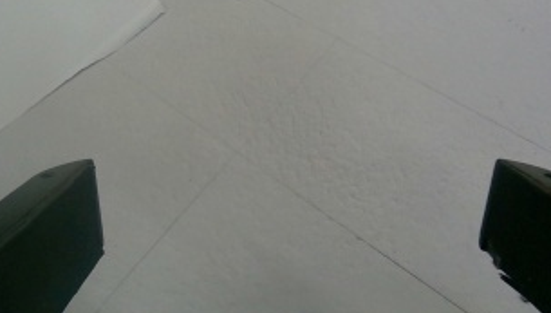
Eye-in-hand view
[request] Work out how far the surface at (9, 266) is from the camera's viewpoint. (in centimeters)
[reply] 5.9 cm
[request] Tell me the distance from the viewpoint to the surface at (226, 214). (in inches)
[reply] 7.0 in
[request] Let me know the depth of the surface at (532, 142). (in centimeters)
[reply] 19.8 cm
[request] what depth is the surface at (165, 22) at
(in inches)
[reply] 9.0 in
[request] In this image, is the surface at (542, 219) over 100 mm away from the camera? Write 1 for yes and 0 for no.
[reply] 0
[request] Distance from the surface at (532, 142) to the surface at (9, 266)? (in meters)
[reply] 0.219 m
